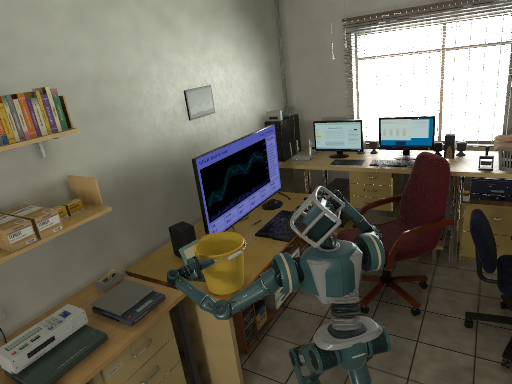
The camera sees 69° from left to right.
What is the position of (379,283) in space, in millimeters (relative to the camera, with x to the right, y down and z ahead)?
(985, 730, 2973)

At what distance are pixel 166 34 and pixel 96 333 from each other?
1957 mm

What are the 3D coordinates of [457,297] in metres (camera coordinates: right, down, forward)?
(1.571, 0.822, 2.905)

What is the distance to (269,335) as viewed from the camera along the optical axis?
108.90 inches

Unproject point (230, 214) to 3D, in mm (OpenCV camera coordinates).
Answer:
(-184, 162, 2684)

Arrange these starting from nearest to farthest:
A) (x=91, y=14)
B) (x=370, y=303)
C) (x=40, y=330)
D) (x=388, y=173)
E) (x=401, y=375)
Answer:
(x=40, y=330) → (x=91, y=14) → (x=401, y=375) → (x=370, y=303) → (x=388, y=173)

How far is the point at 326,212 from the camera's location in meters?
1.52

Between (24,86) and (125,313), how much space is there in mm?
1221

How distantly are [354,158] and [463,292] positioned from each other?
4.867 feet

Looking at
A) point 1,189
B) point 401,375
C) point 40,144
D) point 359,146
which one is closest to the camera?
point 1,189

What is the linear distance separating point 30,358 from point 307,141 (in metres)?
3.34

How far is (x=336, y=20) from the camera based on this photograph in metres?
3.62

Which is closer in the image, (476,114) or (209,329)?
(209,329)

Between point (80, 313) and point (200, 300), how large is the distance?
568 mm

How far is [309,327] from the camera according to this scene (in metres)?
2.79

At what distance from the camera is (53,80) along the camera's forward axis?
76.63 inches

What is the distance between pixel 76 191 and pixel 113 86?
0.68 m

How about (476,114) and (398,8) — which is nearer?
(398,8)

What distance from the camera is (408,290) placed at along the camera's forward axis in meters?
3.06

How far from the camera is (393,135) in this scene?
341.1cm

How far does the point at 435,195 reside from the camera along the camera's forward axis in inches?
104.32

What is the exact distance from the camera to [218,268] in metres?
1.95

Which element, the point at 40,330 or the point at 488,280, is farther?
the point at 488,280
